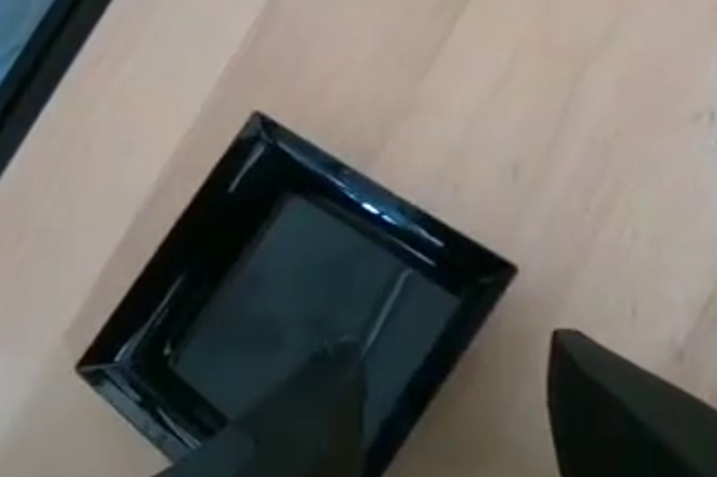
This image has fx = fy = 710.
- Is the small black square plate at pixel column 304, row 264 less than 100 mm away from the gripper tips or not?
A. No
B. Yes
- B.
